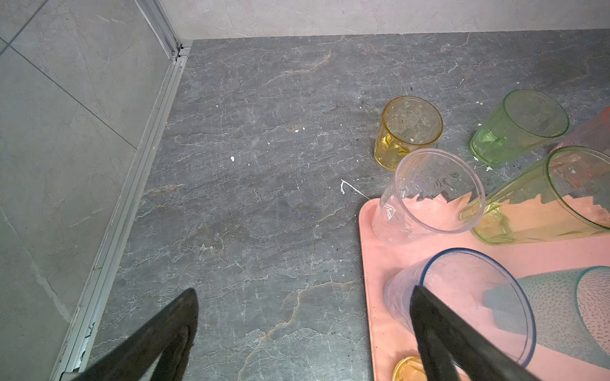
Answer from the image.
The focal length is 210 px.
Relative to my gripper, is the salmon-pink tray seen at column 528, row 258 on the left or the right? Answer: Right.
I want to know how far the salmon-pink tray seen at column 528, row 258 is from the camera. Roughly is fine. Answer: ~307 mm.
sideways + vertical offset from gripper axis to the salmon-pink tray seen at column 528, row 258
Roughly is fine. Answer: Right by 326 mm and down by 144 mm.
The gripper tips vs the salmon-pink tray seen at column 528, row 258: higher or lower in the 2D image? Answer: Lower.
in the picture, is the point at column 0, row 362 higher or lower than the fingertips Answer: Lower.
